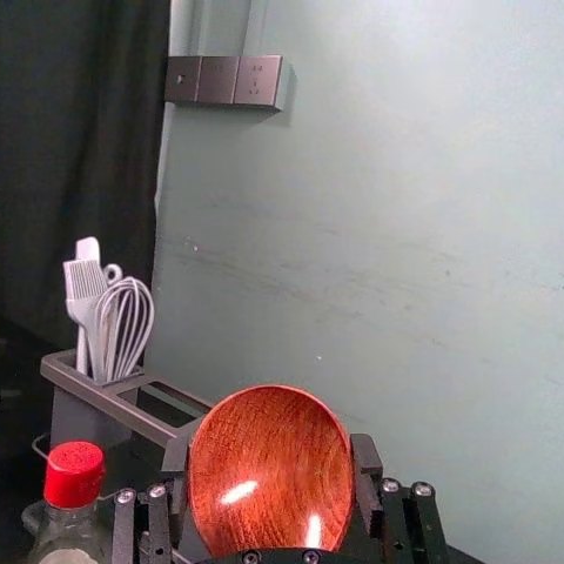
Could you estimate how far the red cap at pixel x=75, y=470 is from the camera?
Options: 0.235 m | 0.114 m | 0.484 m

0.235 m

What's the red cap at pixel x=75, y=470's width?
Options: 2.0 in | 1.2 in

1.2 in

